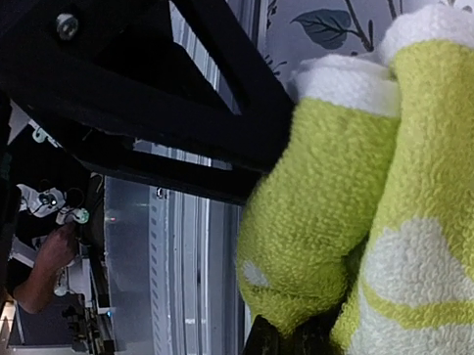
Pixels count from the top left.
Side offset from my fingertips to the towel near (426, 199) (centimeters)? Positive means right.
2.5
